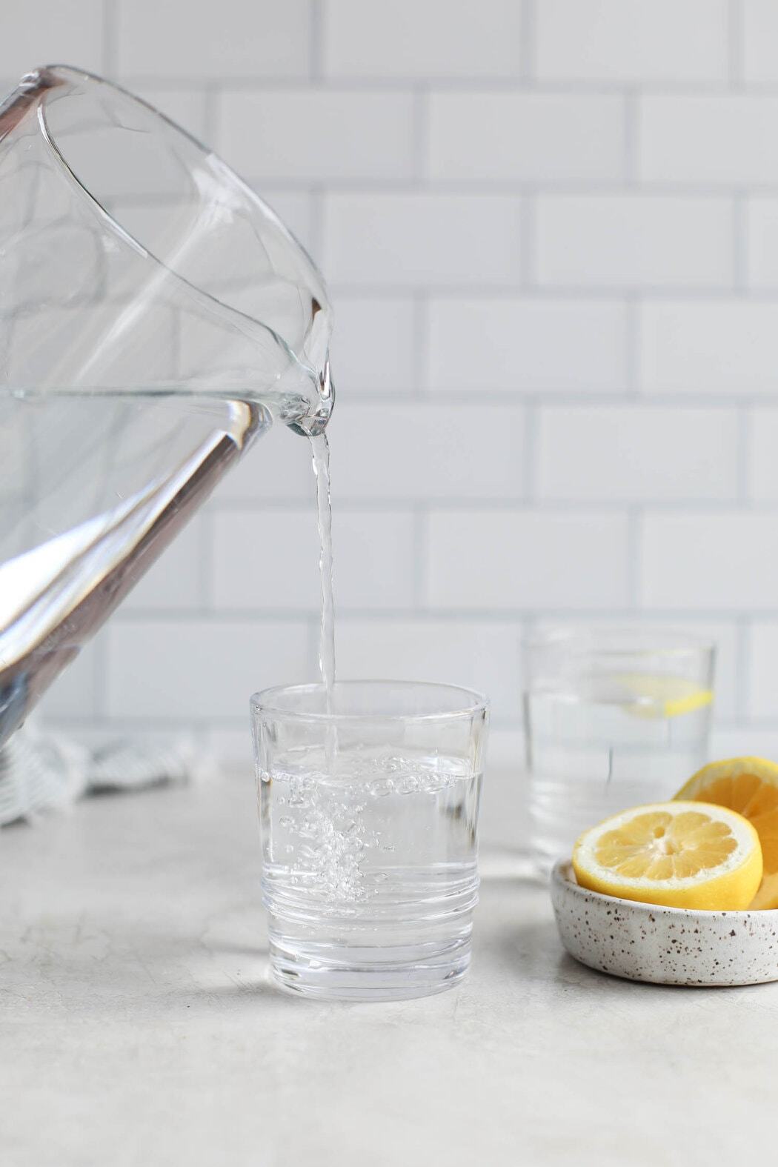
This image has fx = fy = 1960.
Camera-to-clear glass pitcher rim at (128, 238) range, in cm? 61.2 cm.
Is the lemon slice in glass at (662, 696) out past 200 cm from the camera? No.
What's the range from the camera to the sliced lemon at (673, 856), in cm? 67.5 cm.
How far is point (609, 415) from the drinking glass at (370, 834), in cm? 49.7 cm.
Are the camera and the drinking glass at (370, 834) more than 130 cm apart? No.
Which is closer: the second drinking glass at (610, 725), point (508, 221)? The second drinking glass at (610, 725).
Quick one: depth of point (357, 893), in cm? 64.2 cm.
